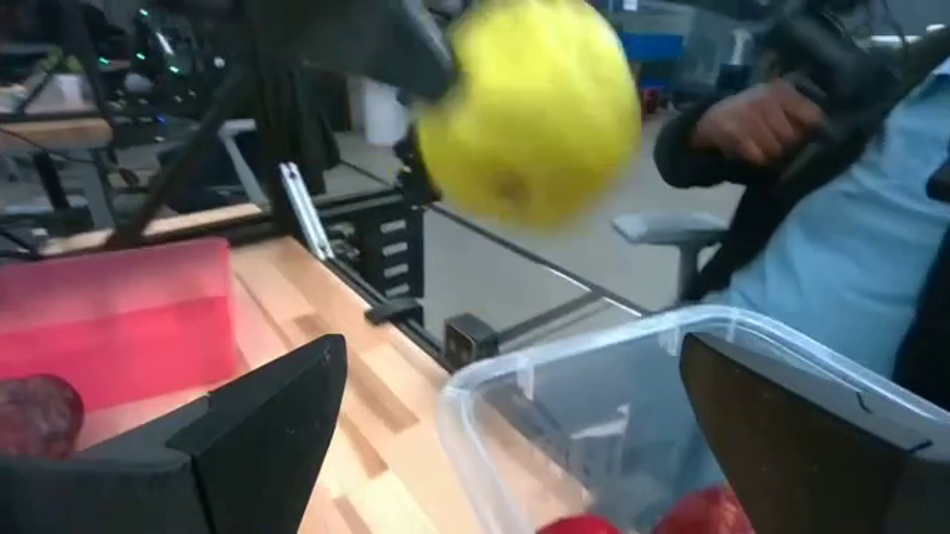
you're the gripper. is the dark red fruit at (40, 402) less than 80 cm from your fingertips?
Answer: yep
